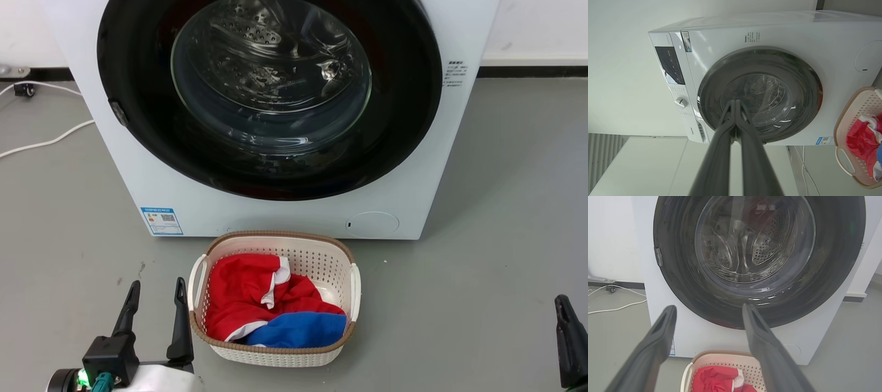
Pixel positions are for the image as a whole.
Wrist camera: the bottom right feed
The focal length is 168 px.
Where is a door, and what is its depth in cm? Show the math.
Position in the image: (841, 248)
Opposite edges: (655, 254), (857, 254)
Span in the image = 857 − 655 = 202 px
Physical span ≈ 48.9 cm
Depth = focal length × physical span / span in the image = 168 × 48.9 / 202 = 40.7 cm
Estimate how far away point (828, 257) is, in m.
0.404
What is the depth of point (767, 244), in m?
0.470
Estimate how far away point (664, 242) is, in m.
0.406
